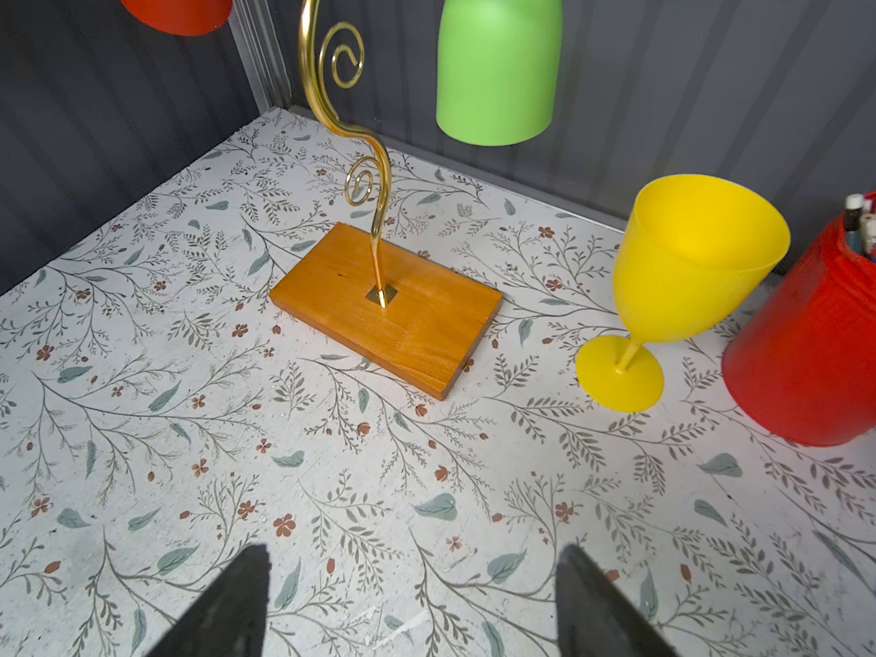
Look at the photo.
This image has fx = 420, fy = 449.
Question: Teleop check: in the wrist view, should I jog up or down to line up with the gold stem near (310, 65), and how far?
A. down by 10.5 cm B. up by 10.5 cm
Answer: B. up by 10.5 cm

Question: Is the gold stem near (310, 65) left or right of the robot hand?
A. left B. right
Answer: A. left

Question: Is the red pencil cup near (849, 347) right of the gripper or left of it?
A. left B. right
Answer: B. right

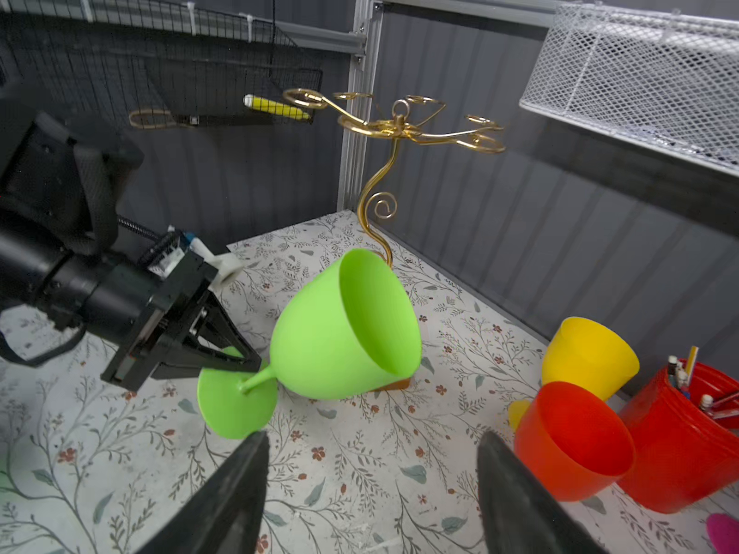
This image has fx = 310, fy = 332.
Question: Teleop check: in the wrist view, should I jog up or down to line up with the red pencil cup near (693, 456), and how far?
A. up by 23.4 cm B. down by 23.4 cm
Answer: B. down by 23.4 cm

Question: Is the red pencil cup near (693, 456) left or right of the robot hand?
A. left B. right
Answer: B. right

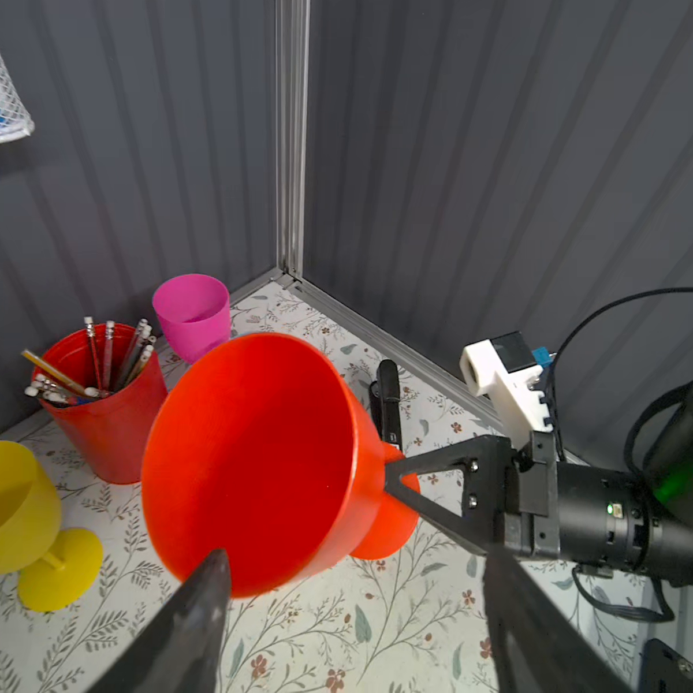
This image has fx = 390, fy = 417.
Question: Is the red pencil cup near (107, 427) left or right of the robot hand?
A. left B. right
Answer: A. left

